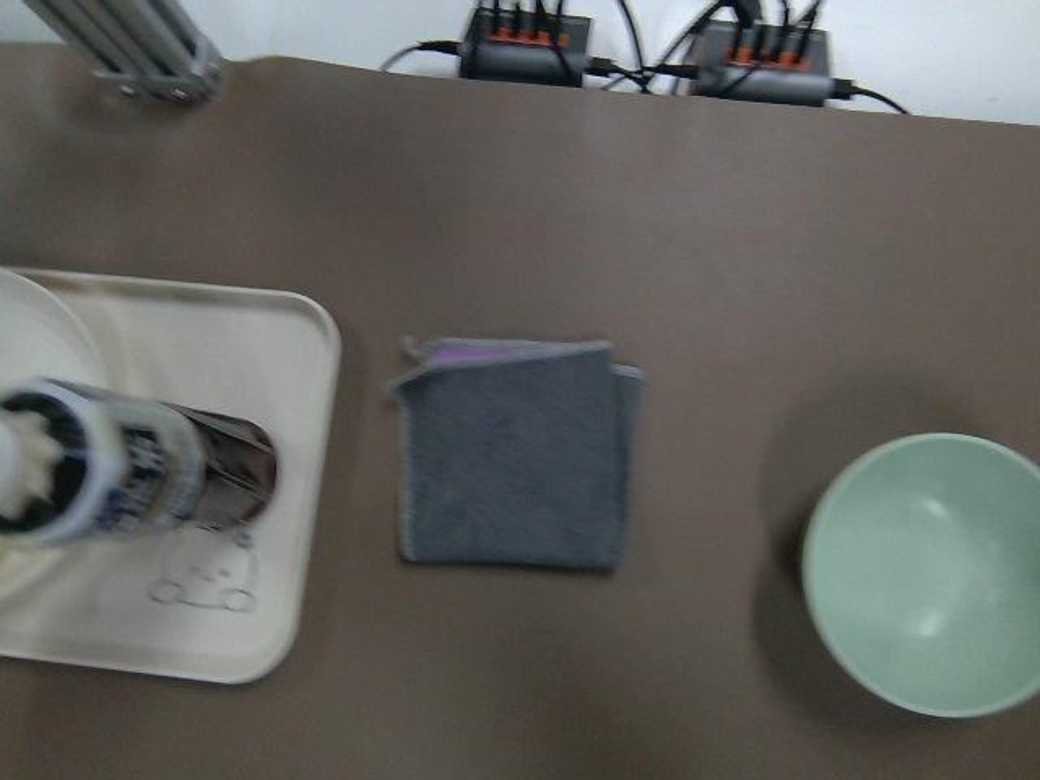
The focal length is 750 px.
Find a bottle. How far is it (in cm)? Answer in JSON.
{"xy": [95, 462], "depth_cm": 26.3}
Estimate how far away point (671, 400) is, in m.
0.43
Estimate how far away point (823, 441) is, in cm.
42.4
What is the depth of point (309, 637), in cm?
42.0
